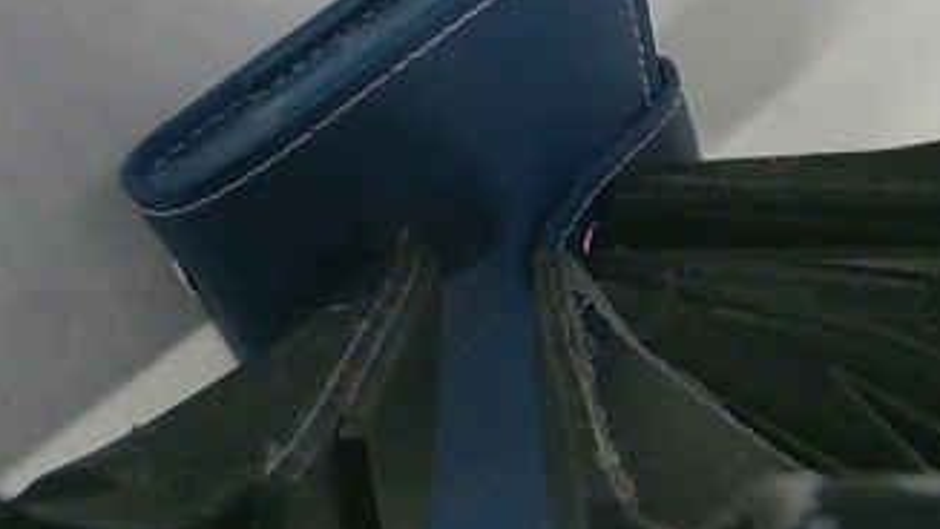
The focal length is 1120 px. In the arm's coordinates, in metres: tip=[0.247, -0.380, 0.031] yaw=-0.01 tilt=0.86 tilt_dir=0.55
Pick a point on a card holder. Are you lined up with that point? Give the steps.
Card holder: at (401, 116)
Spot straight below the gripper: (409, 214)
Gap right in the image: about 0.000 m
Gap up in the image: about 0.016 m
Image right, in the arm's axes = (cos(yaw), sin(yaw)) = (cos(-0.01), sin(-0.01)) = (1.000, -0.010)
Image up, in the arm's axes = (-sin(yaw), cos(yaw)) = (0.010, 1.000)
Move = gap right * image right + gap up * image up = 0.000 * (1.000, -0.010) + 0.016 * (0.010, 1.000) = (0.000, 0.016) m
Goal = tip + move = (0.247, -0.380) + (0.000, 0.016) = (0.247, -0.364) m
Length of the move = sqrt(0.000^2 + 0.016^2) = 0.016 m
Lined up (within 0.02 m)? 0.016 < 0.02, so yes
